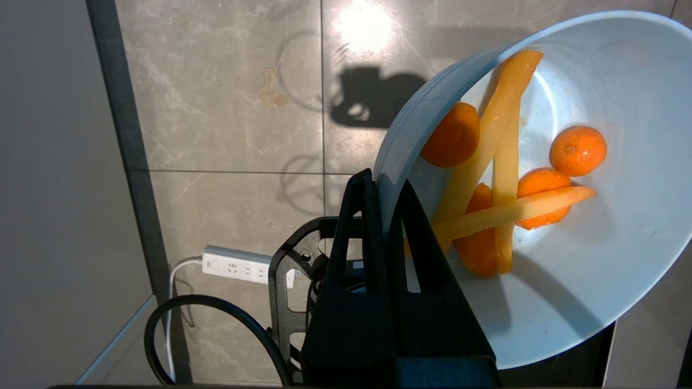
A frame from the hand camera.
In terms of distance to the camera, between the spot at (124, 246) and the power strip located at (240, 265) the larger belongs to the power strip located at (240, 265).
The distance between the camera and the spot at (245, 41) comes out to sixty-seven centimetres.
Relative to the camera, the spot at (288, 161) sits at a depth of seventy-four centimetres.
